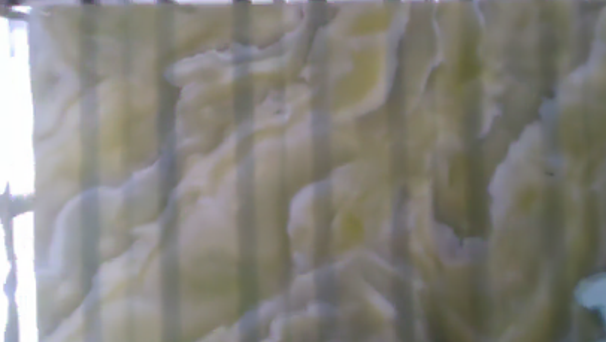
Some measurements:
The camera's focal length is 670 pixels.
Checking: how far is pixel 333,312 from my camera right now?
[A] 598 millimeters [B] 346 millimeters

B

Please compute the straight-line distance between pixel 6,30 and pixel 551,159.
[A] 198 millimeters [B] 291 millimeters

B

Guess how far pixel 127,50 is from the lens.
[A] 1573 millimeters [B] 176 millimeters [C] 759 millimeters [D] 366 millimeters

D

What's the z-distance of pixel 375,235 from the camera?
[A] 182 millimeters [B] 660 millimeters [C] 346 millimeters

C

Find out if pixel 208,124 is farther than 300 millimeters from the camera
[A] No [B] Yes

B

